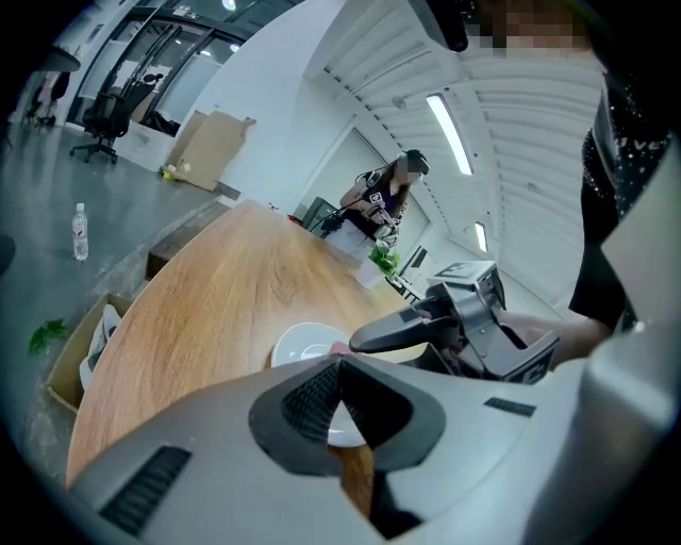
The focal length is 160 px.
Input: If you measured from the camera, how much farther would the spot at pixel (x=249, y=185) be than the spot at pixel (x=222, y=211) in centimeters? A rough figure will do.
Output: Close to 29 centimeters.
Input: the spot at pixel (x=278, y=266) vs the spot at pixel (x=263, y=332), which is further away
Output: The spot at pixel (x=278, y=266) is the more distant one.
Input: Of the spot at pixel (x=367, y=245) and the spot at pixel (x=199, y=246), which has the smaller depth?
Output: The spot at pixel (x=199, y=246) sits closer.
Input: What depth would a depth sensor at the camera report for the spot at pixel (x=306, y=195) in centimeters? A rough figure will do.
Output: The spot at pixel (x=306, y=195) sits about 266 centimeters away.
